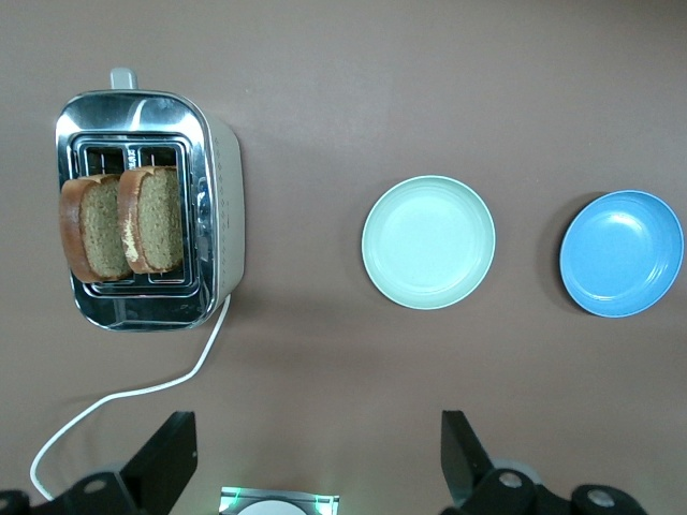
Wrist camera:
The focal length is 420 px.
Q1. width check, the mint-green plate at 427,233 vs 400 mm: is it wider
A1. no

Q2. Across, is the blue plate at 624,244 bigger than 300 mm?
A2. no

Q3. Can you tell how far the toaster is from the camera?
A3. 404 mm

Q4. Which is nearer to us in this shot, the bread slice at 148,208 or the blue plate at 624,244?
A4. the bread slice

